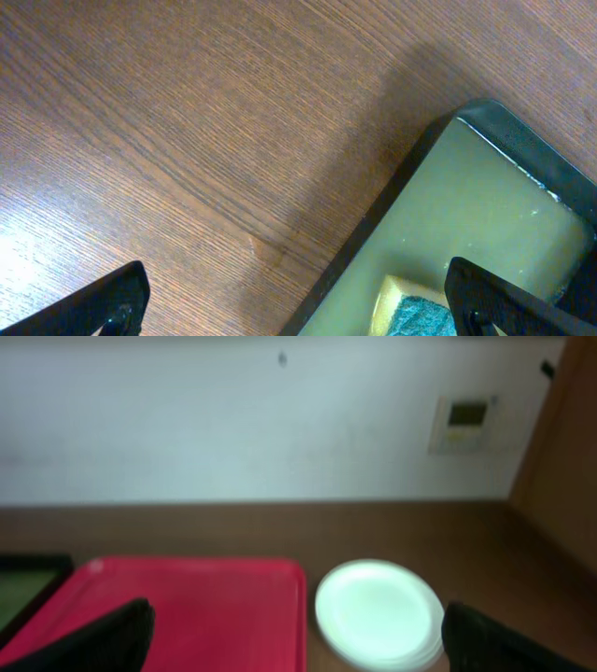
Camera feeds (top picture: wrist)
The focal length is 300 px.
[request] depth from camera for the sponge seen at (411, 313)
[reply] 0.211 metres, roughly.
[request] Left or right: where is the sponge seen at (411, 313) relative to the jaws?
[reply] Hmm, right.
